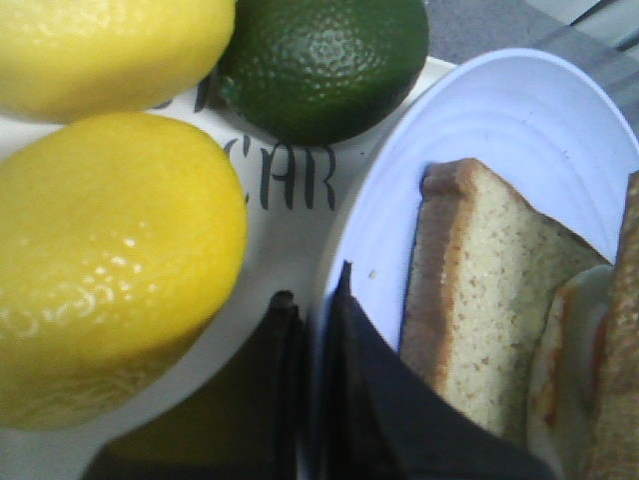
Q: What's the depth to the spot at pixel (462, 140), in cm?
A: That's 19 centimetres.
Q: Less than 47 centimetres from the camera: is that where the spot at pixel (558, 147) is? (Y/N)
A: Y
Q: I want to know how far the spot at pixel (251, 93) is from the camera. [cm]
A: Close to 17 centimetres.
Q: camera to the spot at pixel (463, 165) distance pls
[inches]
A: The depth is 7 inches.
